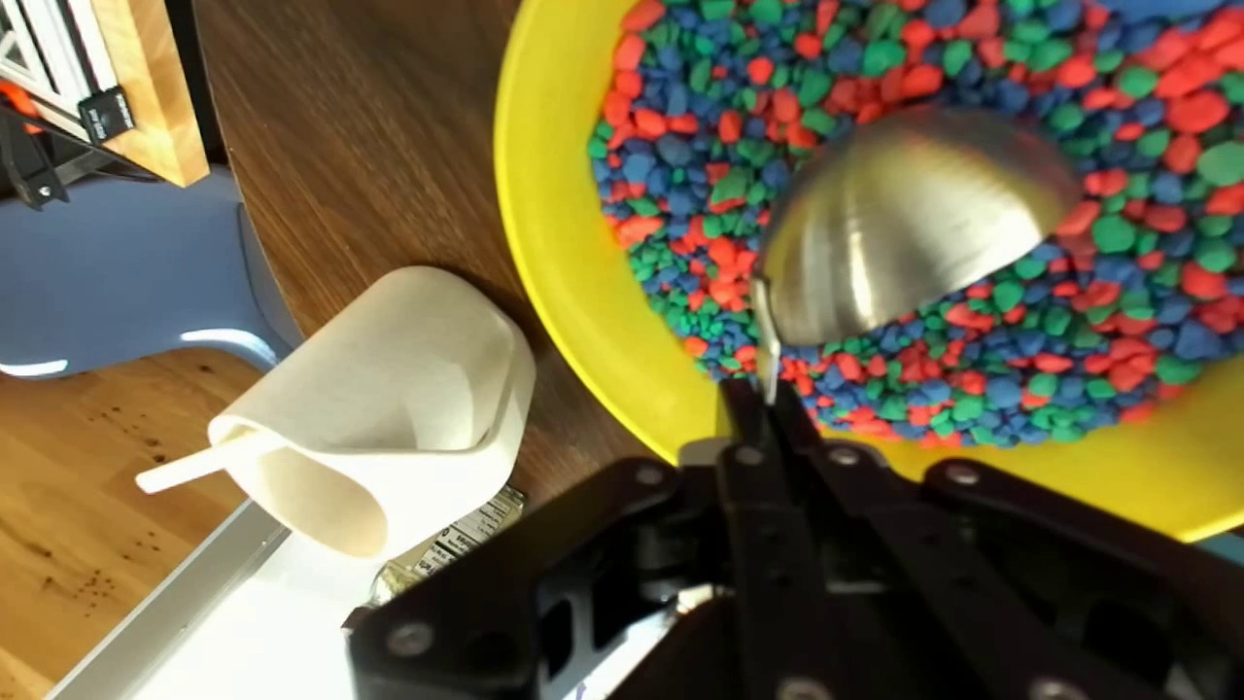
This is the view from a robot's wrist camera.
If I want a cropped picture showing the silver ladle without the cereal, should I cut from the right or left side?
Left.
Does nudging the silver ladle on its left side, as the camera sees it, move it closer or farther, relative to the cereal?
Farther.
